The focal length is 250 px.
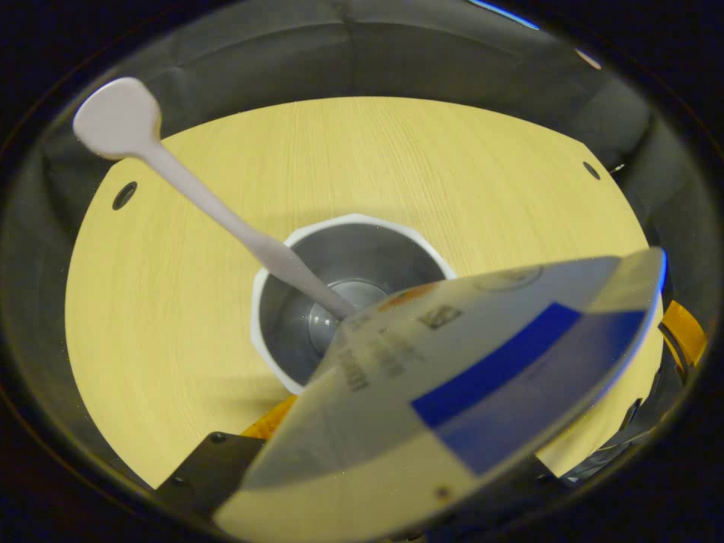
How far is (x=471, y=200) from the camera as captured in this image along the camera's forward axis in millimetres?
234

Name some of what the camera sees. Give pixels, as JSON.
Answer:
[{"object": "brush", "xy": [203, 195]}, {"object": "tube", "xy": [473, 378]}, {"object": "cup", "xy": [353, 226]}]

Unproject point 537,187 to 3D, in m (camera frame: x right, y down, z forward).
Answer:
(0.248, -0.135, 0.254)

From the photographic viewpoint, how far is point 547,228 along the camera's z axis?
23.7cm

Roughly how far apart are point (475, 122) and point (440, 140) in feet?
0.387

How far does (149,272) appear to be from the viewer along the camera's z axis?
19.6cm

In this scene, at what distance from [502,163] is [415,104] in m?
0.182

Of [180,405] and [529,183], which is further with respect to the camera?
[529,183]

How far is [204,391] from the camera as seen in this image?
0.535ft

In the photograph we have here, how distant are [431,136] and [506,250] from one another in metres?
0.199

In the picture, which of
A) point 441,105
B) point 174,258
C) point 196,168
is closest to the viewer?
point 174,258

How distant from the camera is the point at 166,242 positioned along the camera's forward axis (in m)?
0.209

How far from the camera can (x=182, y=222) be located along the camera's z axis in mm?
218

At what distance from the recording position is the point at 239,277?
20.0 cm

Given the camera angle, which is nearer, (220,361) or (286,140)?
(220,361)

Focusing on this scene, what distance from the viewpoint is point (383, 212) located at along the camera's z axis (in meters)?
0.224

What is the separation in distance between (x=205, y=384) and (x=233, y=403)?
0.034 meters

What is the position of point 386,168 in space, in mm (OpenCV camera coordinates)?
(28, -130, 245)
